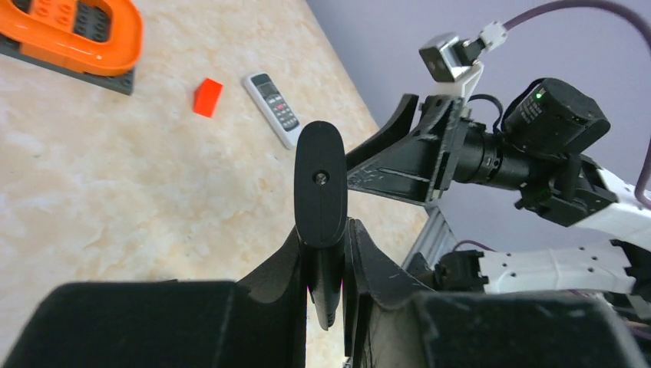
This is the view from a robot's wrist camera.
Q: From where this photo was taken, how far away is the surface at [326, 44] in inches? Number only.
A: 31.1
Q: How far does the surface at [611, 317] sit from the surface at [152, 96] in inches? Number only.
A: 18.1
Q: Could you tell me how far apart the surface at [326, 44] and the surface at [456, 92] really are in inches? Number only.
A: 22.2
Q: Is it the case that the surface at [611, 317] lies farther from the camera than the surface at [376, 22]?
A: No.
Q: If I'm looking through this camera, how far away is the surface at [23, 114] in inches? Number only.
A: 11.8
